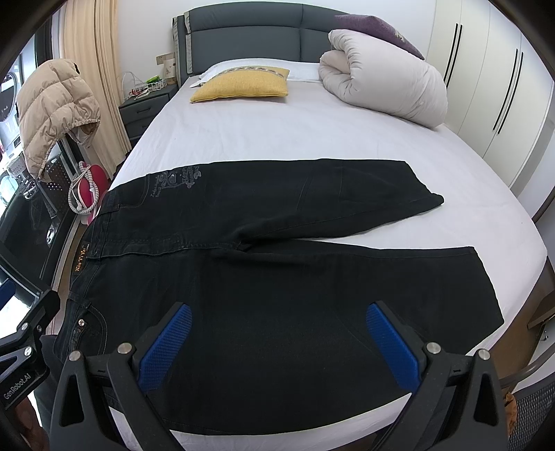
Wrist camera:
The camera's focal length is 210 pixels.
Tell me the distance between the camera and the black pants located at x=277, y=277. -> I'd say 10.1 in.
Where in the image do you see a bed, and how far from the camera (in inches)? -> x=277, y=138, 20.3 in
Which is nearer in depth, point x=338, y=379 or point x=364, y=239? -> point x=338, y=379
